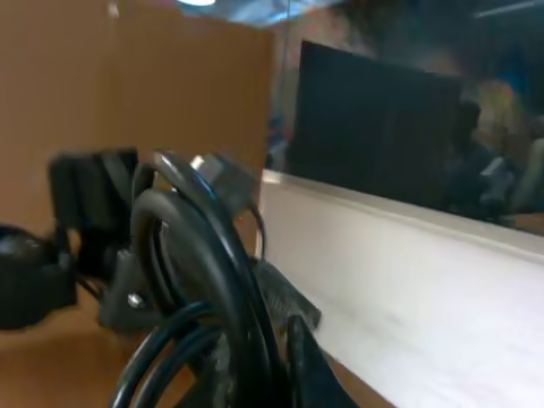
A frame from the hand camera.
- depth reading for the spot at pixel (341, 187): 0.972m
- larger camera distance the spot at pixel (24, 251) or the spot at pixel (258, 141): the spot at pixel (258, 141)
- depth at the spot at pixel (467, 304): 0.591m
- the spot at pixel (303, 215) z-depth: 0.943m
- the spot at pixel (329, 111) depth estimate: 1.026m
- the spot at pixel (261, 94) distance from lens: 1.011m
